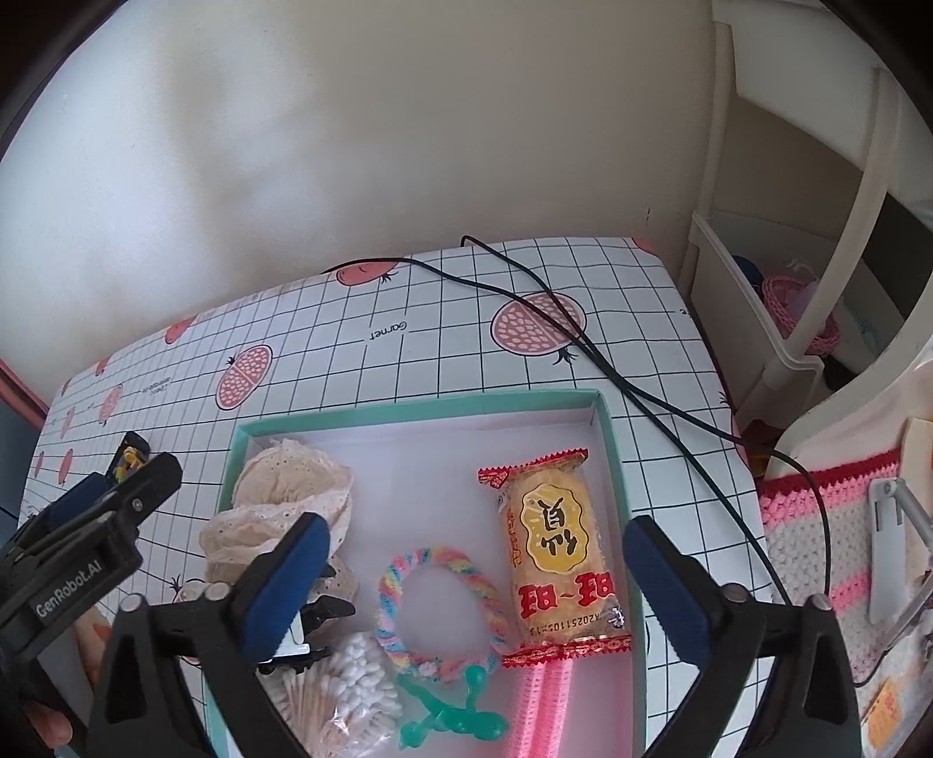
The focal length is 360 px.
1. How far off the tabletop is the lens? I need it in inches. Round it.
7 inches
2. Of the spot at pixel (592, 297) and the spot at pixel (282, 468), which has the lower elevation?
the spot at pixel (592, 297)
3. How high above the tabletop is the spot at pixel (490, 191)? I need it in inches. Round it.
1 inch
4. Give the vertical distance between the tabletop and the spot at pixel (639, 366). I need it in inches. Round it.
0 inches
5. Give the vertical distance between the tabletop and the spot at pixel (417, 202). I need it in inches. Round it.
1 inch
